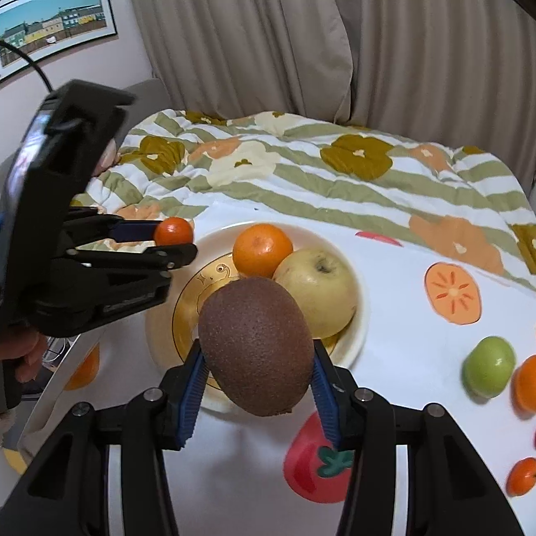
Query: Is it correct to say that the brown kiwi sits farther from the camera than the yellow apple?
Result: no
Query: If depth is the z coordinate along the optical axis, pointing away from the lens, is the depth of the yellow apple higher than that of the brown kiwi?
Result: yes
